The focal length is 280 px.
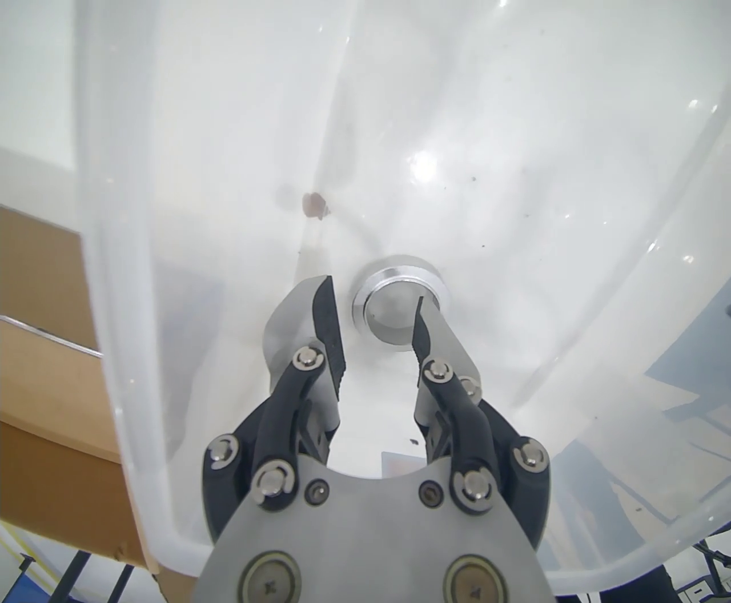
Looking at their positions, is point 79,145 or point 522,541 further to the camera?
point 79,145

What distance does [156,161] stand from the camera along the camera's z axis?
0.398 feet

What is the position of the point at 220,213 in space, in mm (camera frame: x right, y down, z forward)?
(-66, -43, 132)

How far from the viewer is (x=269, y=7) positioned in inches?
3.70

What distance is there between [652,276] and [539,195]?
0.277ft

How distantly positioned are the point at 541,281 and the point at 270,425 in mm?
149

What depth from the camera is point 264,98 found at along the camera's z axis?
0.358 feet

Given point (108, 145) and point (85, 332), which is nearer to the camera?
point (108, 145)

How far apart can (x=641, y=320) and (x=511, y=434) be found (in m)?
0.143

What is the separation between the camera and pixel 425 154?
0.126 metres

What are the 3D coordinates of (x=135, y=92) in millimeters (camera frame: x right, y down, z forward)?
(-93, -88, 107)

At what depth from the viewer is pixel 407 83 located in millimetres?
113

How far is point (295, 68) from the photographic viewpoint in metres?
0.104

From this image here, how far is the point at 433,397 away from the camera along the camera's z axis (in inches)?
3.19

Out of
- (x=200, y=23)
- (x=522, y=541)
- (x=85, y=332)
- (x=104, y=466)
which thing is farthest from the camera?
(x=104, y=466)

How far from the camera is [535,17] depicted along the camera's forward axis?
0.098 m

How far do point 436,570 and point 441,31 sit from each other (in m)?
0.169

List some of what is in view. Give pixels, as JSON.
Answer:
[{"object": "clear bin", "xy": [423, 165]}]
